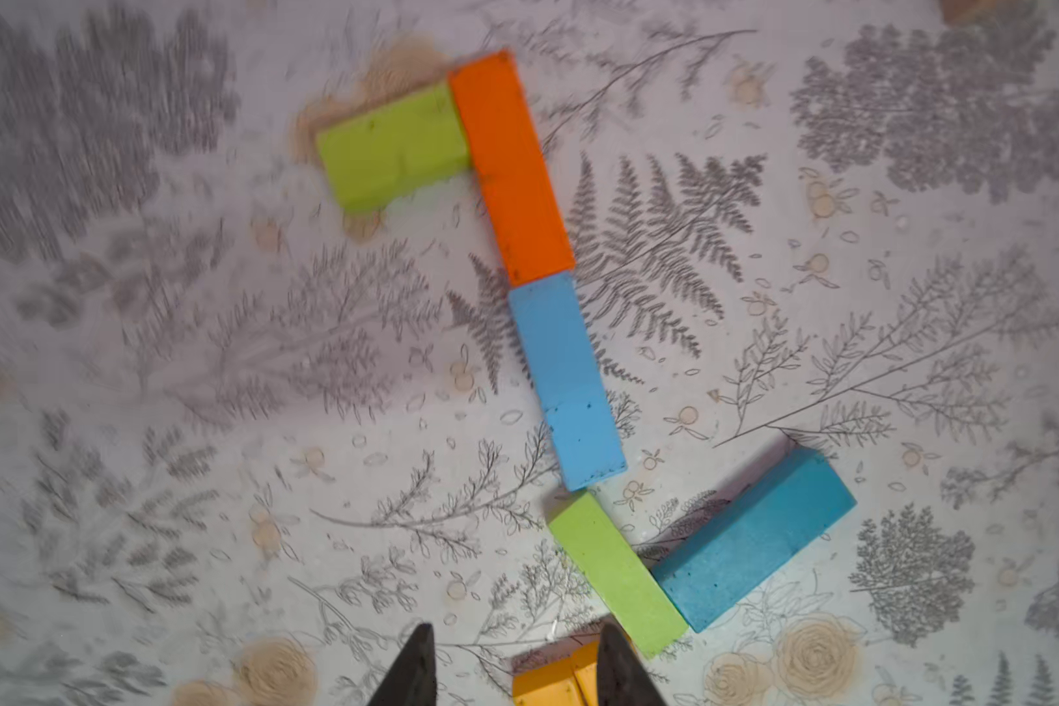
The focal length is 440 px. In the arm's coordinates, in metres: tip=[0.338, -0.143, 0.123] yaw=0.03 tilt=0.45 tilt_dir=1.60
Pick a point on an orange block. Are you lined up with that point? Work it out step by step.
Orange block: pixel (487, 92)
Going straight down, the gripper lands at: (522, 503)
Gap right in the image ≈ -0.013 m
Gap up in the image ≈ 0.168 m
Image right, in the arm's axes = (cos(yaw), sin(yaw)) = (cos(0.03), sin(0.03)) = (1.000, 0.030)
Image up, in the arm's axes = (-sin(yaw), cos(yaw)) = (-0.030, 1.000)
Move = gap right × image right + gap up × image up = -0.013 × (1.000, 0.030) + 0.168 × (-0.030, 1.000) = (-0.018, 0.168) m
Goal = tip + move = (0.338, -0.143) + (-0.018, 0.168) = (0.320, 0.025) m
Distance to move = √((-0.018)² + 0.168²) = 0.169 m
Lined up (within 0.02 m)? 0.169 ≥ 0.02, so no
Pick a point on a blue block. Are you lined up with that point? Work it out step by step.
Blue block: pixel (561, 360)
Going straight down, the gripper lands at: (522, 503)
Gap right in the image ≈ 0.017 m
Gap up in the image ≈ 0.063 m
Image right, in the arm's axes = (cos(yaw), sin(yaw)) = (cos(0.03), sin(0.03)) = (1.000, 0.030)
Image up, in the arm's axes = (-sin(yaw), cos(yaw)) = (-0.030, 1.000)
Move = gap right × image right + gap up × image up = 0.017 × (1.000, 0.030) + 0.063 × (-0.030, 1.000) = (0.015, 0.064) m
Goal = tip + move = (0.338, -0.143) + (0.015, 0.064) = (0.353, -0.079) m
Distance to move = √(0.015² + 0.064²) = 0.066 m
Lined up (within 0.02 m)? 0.066 ≥ 0.02, so no
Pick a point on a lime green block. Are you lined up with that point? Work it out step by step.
Lime green block: pixel (583, 528)
Going straight down, the gripper lands at: (522, 503)
Gap right in the image ≈ 0.027 m
Gap up in the image ≈ -0.007 m
Image right, in the arm's axes = (cos(yaw), sin(yaw)) = (cos(0.03), sin(0.03)) = (1.000, 0.030)
Image up, in the arm's axes = (-sin(yaw), cos(yaw)) = (-0.030, 1.000)
Move = gap right × image right + gap up × image up = 0.027 × (1.000, 0.030) + (-0.007) × (-0.030, 1.000) = (0.027, -0.006) m
Goal = tip + move = (0.338, -0.143) + (0.027, -0.006) = (0.365, -0.149) m
Distance to move = √(0.027² + (-0.006)²) = 0.028 m
Lined up (within 0.02 m)? 0.028 ≥ 0.02, so no
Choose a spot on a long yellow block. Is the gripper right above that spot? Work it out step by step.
Long yellow block: pixel (544, 691)
Going straight down, the gripper lands at: (522, 503)
Gap right in the image ≈ 0.010 m
Gap up in the image ≈ -0.076 m
Image right, in the arm's axes = (cos(yaw), sin(yaw)) = (cos(0.03), sin(0.03)) = (1.000, 0.030)
Image up, in the arm's axes = (-sin(yaw), cos(yaw)) = (-0.030, 1.000)
Move = gap right × image right + gap up × image up = 0.010 × (1.000, 0.030) + (-0.076) × (-0.030, 1.000) = (0.012, -0.076) m
Goal = tip + move = (0.338, -0.143) + (0.012, -0.076) = (0.350, -0.219) m
Distance to move = √(0.012² + (-0.076)²) = 0.077 m
Lined up (within 0.02 m)? 0.077 ≥ 0.02, so no
